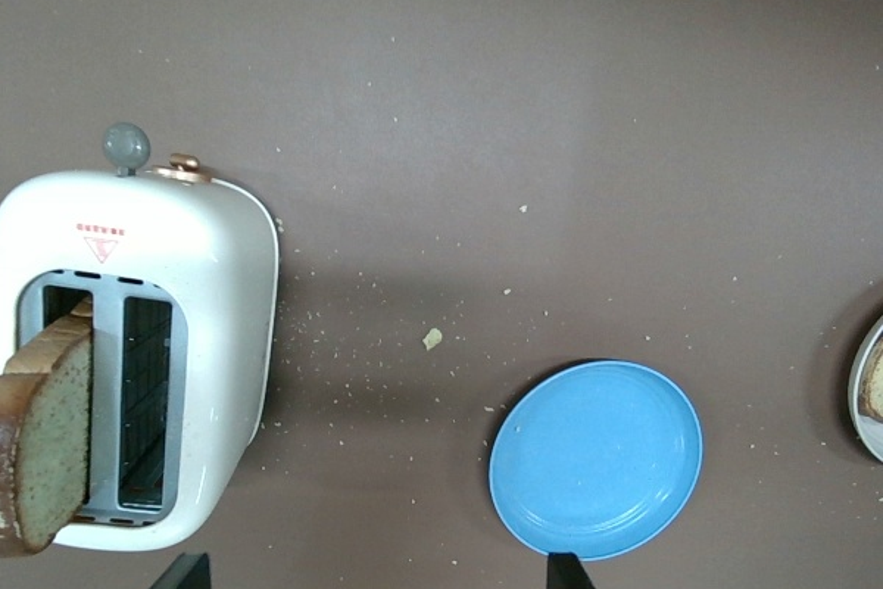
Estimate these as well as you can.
<question>Would you agree or disagree with calling it a mistake to say the toaster is left of the gripper from the camera's view?
[A] disagree
[B] agree</question>
<answer>A</answer>
<question>Which half of the photo should I crop off to remove the red warning triangle, left or right?
[A] right
[B] left</question>
<answer>B</answer>
